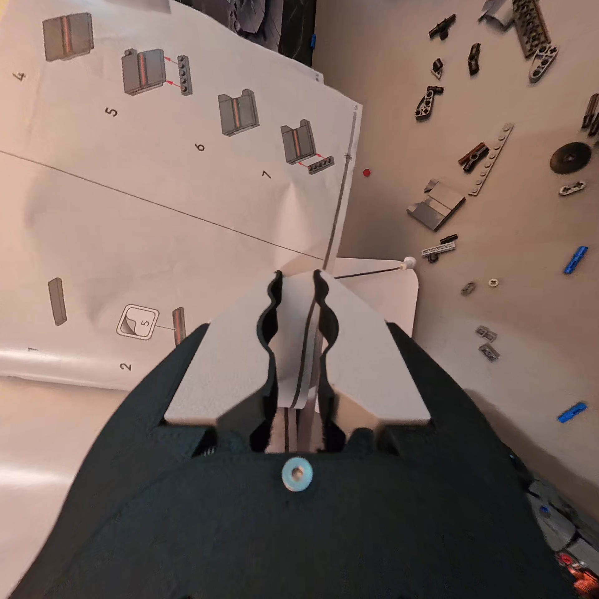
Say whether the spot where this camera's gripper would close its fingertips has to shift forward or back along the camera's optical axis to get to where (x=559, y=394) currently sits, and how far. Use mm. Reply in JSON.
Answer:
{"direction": "forward", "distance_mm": 75}

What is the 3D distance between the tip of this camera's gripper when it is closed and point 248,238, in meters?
0.036

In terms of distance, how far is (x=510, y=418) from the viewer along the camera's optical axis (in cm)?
24.8

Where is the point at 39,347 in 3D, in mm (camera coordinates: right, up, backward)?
(-127, -24, -123)

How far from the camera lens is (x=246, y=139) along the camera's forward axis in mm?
146

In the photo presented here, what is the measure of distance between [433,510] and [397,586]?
13 millimetres

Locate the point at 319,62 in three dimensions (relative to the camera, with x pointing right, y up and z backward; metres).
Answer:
(0.027, 0.322, -0.342)

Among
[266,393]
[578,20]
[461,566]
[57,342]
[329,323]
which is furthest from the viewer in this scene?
[578,20]

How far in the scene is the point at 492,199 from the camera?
0.246m

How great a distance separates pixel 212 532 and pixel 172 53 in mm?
208

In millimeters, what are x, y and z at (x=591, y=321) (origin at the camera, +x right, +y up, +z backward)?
(247, -19, -213)

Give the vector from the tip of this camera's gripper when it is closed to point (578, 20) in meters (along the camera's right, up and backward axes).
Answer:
(0.229, 0.214, -0.055)

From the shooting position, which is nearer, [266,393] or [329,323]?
[266,393]

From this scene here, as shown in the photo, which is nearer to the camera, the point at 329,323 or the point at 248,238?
the point at 329,323

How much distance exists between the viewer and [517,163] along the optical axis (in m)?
0.234

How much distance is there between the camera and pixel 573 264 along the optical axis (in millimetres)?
213

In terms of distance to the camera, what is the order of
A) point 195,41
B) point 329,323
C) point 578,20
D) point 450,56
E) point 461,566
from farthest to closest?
point 450,56
point 578,20
point 195,41
point 329,323
point 461,566

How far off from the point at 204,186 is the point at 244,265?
0.154 feet

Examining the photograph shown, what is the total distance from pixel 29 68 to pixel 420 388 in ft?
0.688

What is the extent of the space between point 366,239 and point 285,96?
0.194 m

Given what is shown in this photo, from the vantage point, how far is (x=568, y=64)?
8.33 inches

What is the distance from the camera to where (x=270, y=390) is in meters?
0.071

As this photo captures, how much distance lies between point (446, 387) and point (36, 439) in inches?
7.71

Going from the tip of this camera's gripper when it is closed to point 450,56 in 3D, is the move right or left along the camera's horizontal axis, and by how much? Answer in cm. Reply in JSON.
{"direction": "right", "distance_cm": 15.4}

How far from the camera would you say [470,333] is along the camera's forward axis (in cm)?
26.2

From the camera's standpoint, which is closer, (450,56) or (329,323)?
(329,323)

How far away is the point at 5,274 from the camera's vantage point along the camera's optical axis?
11.2 centimetres
